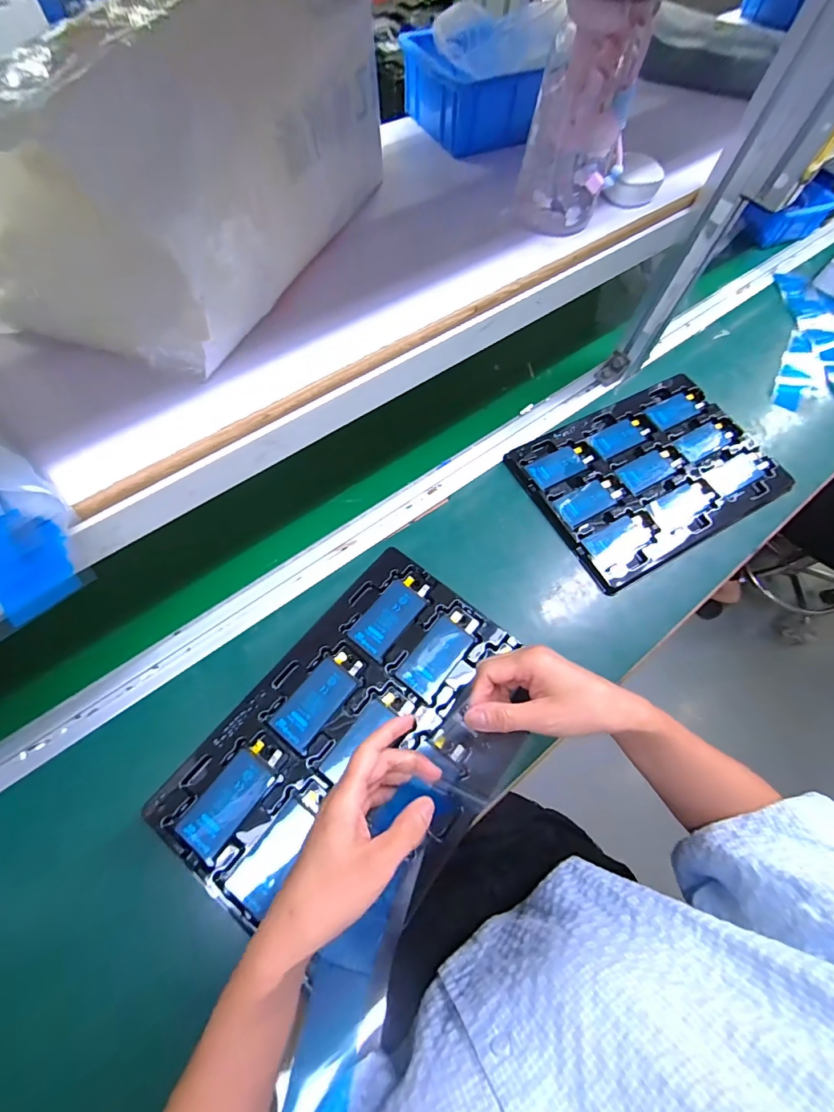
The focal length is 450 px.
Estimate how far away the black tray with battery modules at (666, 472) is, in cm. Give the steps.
Edge pixels: (554, 529), (737, 423)
Actual size ≈ 28.9 cm
Apparent size = √((737 − 554)² + (529 − 423)²) = 211 px
Distance from the camera = focal length × actual size / apparent size = 450 × 28.9 / 211 = 61.6 cm
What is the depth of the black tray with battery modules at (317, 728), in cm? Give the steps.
Edge pixels: (488, 619), (218, 902)
Actual size ≈ 36.5 cm
Apparent size = √((488 − 218)² + (902 − 619)²) = 391 px
Distance from the camera = focal length × actual size / apparent size = 450 × 36.5 / 391 = 42.0 cm
